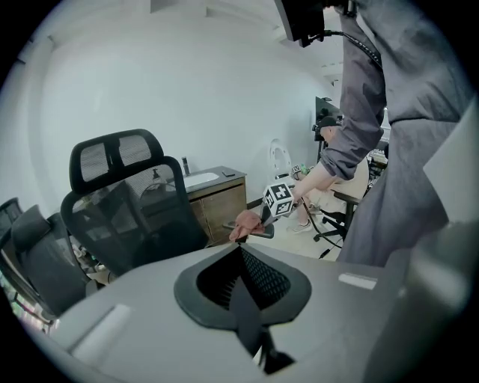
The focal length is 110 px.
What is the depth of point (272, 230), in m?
0.431
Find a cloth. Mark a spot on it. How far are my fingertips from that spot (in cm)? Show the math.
Where the fingertips would meet: at (247, 240), depth ≈ 11.0 cm
Cloth: at (248, 221), depth ≈ 45.8 cm
Forward = object depth - fingertip depth = 45.8 - 11.0 = 34.8 cm
Right of the fingertips ≈ 3.0 cm
Down from the fingertips ≈ 8.5 cm
Straight-line distance = √(forward² + right² + down²) = √(34.8² + 3.0² + 8.5²) = 35.9 cm
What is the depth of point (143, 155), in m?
0.370
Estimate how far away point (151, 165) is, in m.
0.413
